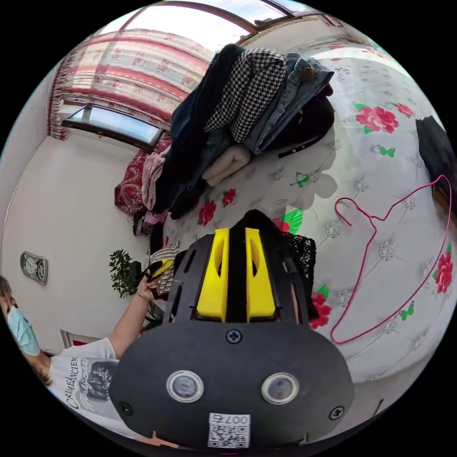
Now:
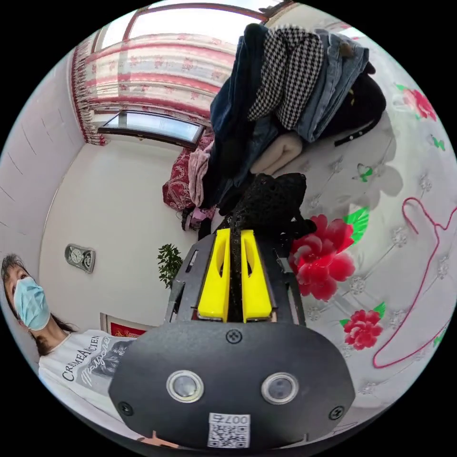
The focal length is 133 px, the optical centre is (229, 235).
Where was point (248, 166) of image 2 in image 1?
[200, 172]
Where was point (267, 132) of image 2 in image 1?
[220, 143]
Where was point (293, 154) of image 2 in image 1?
[241, 164]
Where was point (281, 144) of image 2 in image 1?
[231, 154]
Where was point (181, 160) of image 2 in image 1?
[136, 161]
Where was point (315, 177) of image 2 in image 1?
[258, 184]
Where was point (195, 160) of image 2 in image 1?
[151, 163]
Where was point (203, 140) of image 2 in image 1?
[161, 143]
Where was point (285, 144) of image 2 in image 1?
[235, 155]
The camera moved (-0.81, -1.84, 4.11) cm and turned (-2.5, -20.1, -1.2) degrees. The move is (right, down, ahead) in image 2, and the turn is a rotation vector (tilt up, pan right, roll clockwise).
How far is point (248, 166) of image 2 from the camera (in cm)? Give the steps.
Match in image 1: (200, 172)
Lens distortion: too large to triangulate
Estimated depth ≈ 51.0 cm
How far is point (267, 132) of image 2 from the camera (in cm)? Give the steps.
Match in image 1: (220, 143)
Lens distortion: too large to triangulate
Estimated depth ≈ 34.9 cm
